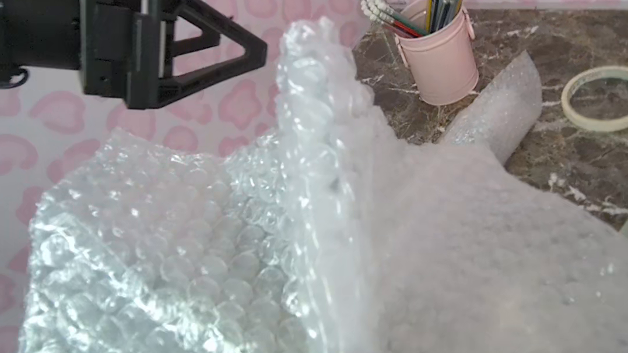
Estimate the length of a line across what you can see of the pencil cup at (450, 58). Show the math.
Physical span ≈ 8.6 cm
Opposite edges: (412, 74), (472, 49)
Span in the image = √((472 − 412)² + (74 − 49)²) = 65 px
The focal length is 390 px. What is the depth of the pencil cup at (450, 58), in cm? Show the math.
Distance = focal length × physical span / span in the image = 390 × 8.6 / 65 = 51.6 cm
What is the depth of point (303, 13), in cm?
77.9
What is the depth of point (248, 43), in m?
0.24
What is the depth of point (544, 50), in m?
0.56
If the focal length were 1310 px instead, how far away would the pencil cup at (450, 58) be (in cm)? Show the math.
Distance = focal length × physical span / span in the image = 1310 × 8.6 / 65 = 173.3 cm
